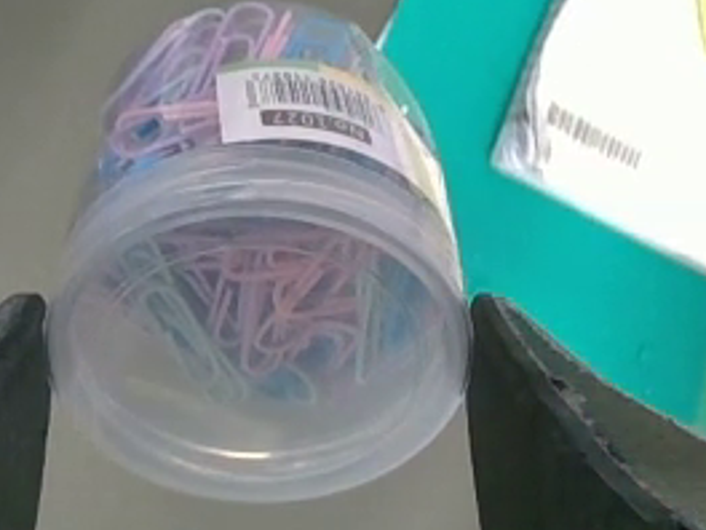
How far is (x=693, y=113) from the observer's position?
1.495 ft

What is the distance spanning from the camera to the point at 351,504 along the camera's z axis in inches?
17.58

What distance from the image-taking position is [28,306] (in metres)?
0.136

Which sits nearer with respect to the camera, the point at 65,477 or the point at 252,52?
the point at 252,52

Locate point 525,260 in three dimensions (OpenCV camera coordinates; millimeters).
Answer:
(72, -2, 449)

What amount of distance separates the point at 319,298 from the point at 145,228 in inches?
1.07

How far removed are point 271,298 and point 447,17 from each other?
0.975 feet

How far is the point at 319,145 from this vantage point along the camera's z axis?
0.449 feet

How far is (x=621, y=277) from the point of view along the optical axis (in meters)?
0.467

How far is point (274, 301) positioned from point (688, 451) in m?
0.067

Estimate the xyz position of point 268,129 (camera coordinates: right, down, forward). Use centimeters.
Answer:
(-1.1, -1.8, 13.7)

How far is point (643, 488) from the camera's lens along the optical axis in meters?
0.086

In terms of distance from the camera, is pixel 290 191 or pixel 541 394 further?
pixel 290 191

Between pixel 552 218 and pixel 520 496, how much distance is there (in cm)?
34.5

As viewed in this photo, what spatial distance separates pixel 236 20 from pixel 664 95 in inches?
12.82

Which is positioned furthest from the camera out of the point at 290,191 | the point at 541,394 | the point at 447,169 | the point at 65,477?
the point at 447,169

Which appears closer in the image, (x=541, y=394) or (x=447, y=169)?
(x=541, y=394)

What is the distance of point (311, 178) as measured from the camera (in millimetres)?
133

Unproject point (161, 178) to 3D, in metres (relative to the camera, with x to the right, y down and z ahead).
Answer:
(-0.025, -0.011, 0.136)

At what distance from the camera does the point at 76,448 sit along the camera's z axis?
398mm

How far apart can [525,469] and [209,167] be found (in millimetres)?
54

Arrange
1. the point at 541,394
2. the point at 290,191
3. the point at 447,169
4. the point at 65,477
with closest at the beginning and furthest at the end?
the point at 541,394
the point at 290,191
the point at 65,477
the point at 447,169

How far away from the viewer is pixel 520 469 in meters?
0.115
